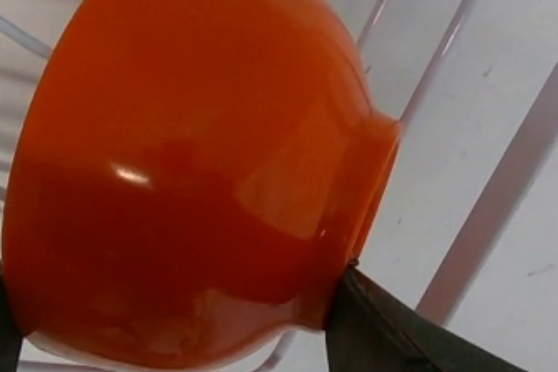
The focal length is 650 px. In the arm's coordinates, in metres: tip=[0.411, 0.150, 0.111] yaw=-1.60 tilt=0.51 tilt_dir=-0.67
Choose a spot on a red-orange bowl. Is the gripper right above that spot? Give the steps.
Red-orange bowl: at (183, 158)
Spot straight below the gripper: (172, 274)
Error right in the image ≈ -0.002 m
Error up in the image ≈ 0.038 m
Image right, in the arm's axes = (cos(yaw), sin(yaw)) = (cos(-1.60), sin(-1.60)) = (-0.029, -1.000)
Image up, in the arm's axes = (-sin(yaw), cos(yaw)) = (1.000, -0.029)
Move = error right × image right + error up × image up = -0.002 × (-0.029, -1.000) + 0.038 × (1.000, -0.029) = (0.038, 0.001) m
Target = tip + move = (0.411, 0.150) + (0.038, 0.001) = (0.449, 0.151) m
Length of the move = √(0.038² + 0.001²) = 0.038 m
Lined up (within 0.02 m)? 0.038 ≥ 0.02, so no
